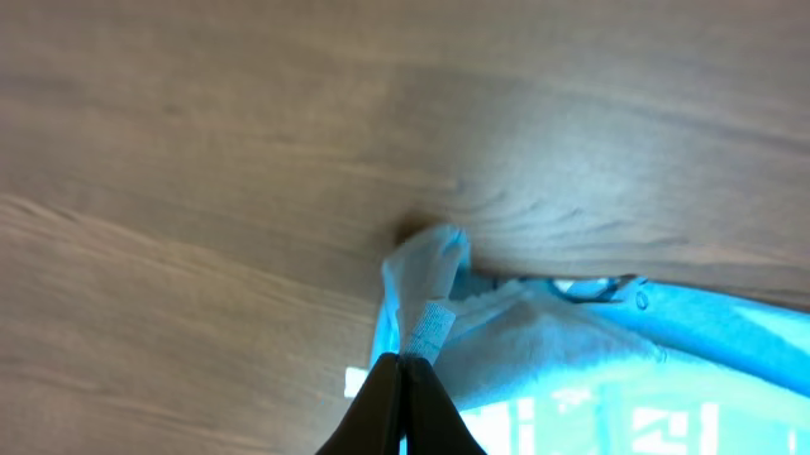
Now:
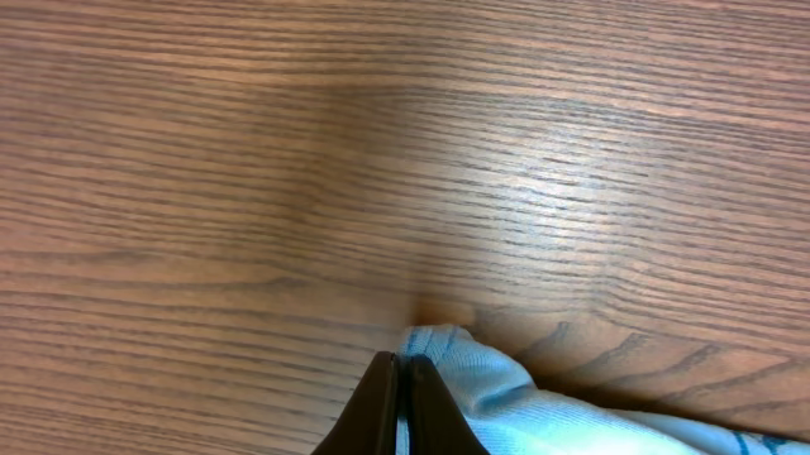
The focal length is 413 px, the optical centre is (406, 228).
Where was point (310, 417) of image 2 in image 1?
[364, 233]
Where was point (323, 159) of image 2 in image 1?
[387, 98]
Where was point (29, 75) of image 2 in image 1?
[249, 45]
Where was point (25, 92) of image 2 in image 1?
[245, 54]
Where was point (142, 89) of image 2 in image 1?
[302, 56]
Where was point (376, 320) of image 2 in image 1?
[405, 183]
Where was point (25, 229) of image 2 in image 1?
[233, 122]
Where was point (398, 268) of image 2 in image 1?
[419, 156]
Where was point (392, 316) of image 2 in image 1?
[413, 181]
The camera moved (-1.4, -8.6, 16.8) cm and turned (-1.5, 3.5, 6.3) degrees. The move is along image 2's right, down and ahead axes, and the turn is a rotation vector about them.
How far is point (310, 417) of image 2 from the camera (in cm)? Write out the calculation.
Same point in image 1: (364, 233)
Lens distortion: small
Without the rotation = (364, 233) rotated by (1.5, -3.5, -6.3) degrees = (339, 228)
Parallax in y = 228 − 417 = -189 px
Pixels from centre = 228 − 228 = 0 px
Depth = (focal length × move down − pixels from centre × move ahead) ÷ parallax = (413 × (-8.6) − 0 × 16.8) ÷ (-189) = (-3551.8 − 0) ÷ (-189) = -3551.8 ÷ (-189) = 18.8 cm
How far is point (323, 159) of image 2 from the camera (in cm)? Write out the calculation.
Same point in image 1: (387, 98)
Lens distortion: small
Without the rotation = (387, 98) rotated by (1.5, -3.5, -6.3) degrees = (346, 90)
Parallax in y = 90 − 159 = -69 px
Pixels from centre = 90 − 228 = -138 px
Depth = (focal length × move down − pixels from centre × move ahead) ÷ parallax = (413 × (-8.6) − (-138) × 16.8) ÷ (-69) = (-3551.8 − (-2318.4)) ÷ (-69) = -1233.4 ÷ (-69) = 17.9 cm
